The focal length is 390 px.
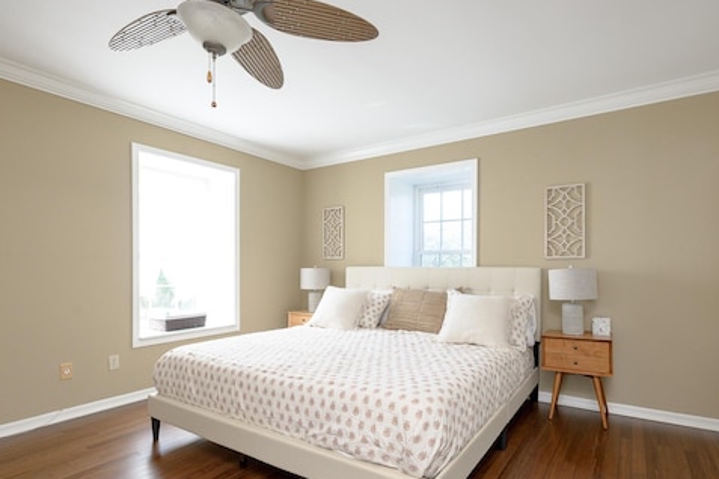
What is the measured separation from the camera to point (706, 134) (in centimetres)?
281

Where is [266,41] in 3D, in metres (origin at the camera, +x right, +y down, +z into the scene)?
(-0.44, -0.96, 2.01)

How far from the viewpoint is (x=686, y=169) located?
9.38 ft

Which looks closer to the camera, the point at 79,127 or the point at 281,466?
the point at 281,466

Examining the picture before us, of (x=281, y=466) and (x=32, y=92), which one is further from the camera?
(x=32, y=92)

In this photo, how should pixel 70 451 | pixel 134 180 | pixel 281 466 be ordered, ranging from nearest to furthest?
pixel 281 466
pixel 70 451
pixel 134 180

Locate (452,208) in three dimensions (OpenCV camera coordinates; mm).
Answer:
(1116, -350, 4558)

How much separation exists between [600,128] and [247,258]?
3783 millimetres

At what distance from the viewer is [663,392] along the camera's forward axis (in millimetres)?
2813

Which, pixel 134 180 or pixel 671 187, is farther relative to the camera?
pixel 134 180

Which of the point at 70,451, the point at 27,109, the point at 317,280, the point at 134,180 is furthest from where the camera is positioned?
the point at 317,280

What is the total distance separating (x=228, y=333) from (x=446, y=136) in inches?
125

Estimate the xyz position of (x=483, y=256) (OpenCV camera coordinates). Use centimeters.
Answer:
(124, 18, 379)

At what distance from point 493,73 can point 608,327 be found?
2.17 m

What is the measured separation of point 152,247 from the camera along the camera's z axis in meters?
4.17

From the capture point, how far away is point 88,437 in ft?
9.23

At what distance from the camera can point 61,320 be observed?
321 cm

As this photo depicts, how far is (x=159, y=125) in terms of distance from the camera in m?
3.93

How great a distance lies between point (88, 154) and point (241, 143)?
4.97 ft

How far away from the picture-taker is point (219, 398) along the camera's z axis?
233cm

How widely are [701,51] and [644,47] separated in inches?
16.3

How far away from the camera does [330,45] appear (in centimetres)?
259

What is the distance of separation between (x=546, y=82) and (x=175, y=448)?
12.3 ft
